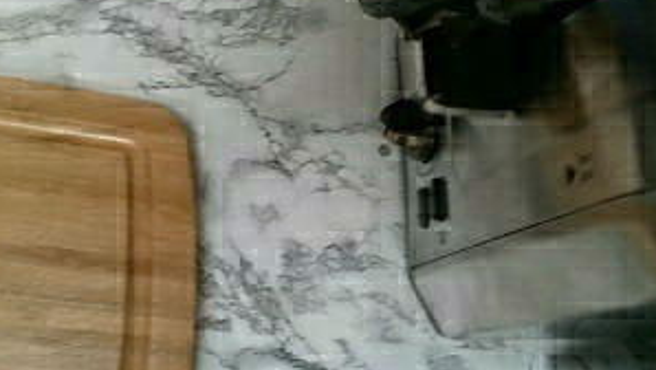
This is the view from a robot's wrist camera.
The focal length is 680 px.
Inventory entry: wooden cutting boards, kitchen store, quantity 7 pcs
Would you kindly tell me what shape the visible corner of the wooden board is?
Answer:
Rounded
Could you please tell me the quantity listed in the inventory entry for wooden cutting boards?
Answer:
7 pcs
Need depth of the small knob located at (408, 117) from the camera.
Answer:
approximately 254 millimetres
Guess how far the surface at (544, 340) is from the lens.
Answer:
approximately 310 millimetres
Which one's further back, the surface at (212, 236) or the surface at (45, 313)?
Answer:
the surface at (212, 236)
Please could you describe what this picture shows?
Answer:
A slightly blurry view shows a white surface with grey marble-like veins, part of a wooden board on the left, and a grey appliance-like object with dark parts on the right.
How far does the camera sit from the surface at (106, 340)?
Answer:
approximately 254 millimetres
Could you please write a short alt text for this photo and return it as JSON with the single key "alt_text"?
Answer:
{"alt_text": "A blurry view of a marble-patterned surface with a wooden board on the left and a grey metallic-looking appliance on the right"}
